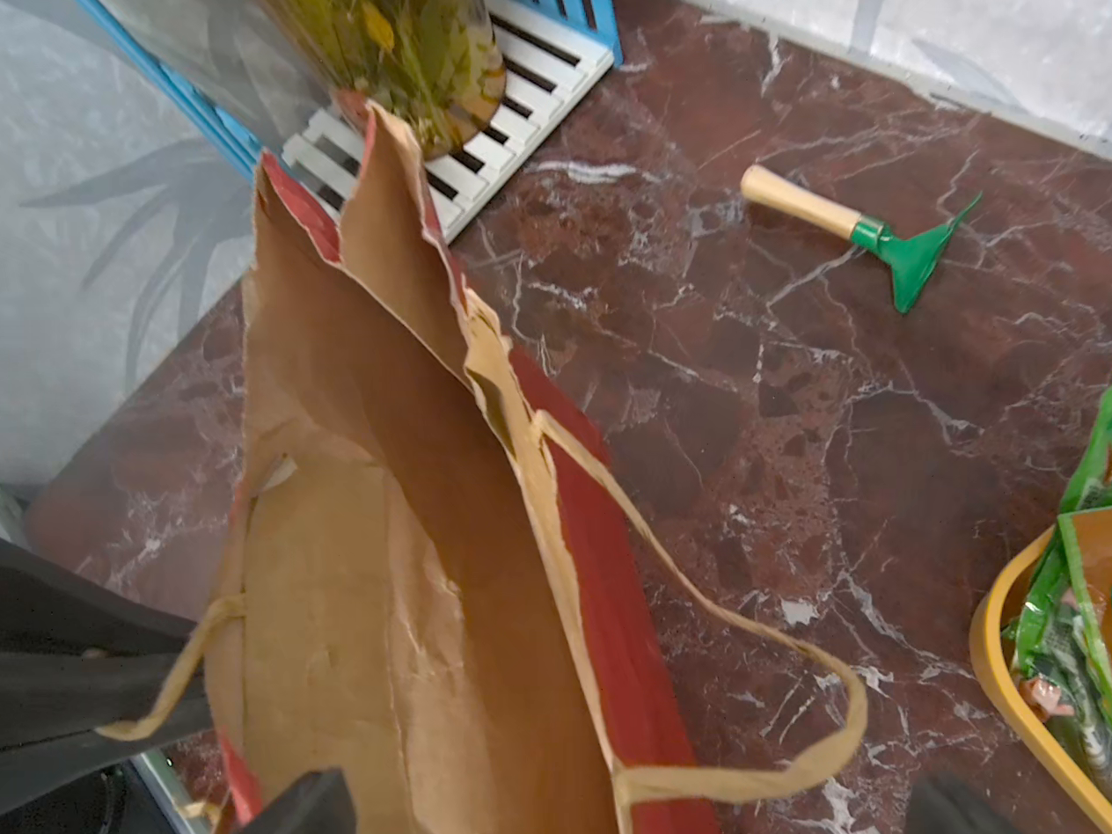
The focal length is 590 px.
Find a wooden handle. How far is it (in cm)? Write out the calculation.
Position in the image: (769, 187)
Edge pixels: (742, 177), (853, 229)
Size in pixels = √((853 − 742)² + (229 − 177)²) = 123 px
True size ≈ 8.7 cm
Depth = focal length × true size ÷ size in pixels = 590 × 8.7 ÷ 123 = 41.7 cm
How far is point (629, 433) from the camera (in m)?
0.417
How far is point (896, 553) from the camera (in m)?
0.357
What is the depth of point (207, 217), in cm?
56.2
